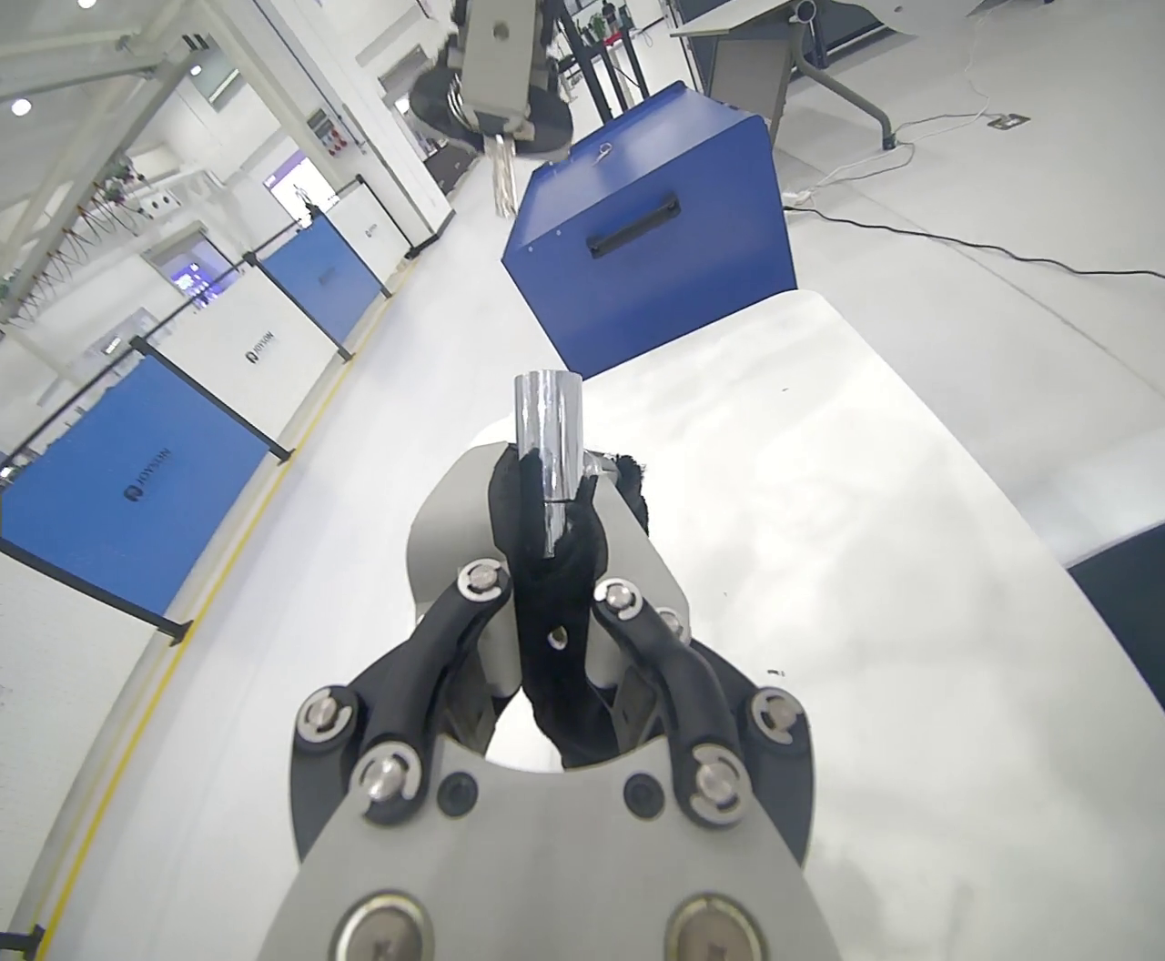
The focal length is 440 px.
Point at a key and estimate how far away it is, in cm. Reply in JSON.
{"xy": [505, 180], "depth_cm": 14.0}
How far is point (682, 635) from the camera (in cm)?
8.5
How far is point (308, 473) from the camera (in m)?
2.899
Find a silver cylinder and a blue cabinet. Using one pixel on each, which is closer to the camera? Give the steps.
Silver cylinder: at (545, 448), depth: about 12.0 cm
Blue cabinet: at (654, 254), depth: about 66.3 cm
Comparison: 12.0 < 66.3
Answer: silver cylinder
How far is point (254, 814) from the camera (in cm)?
129.3
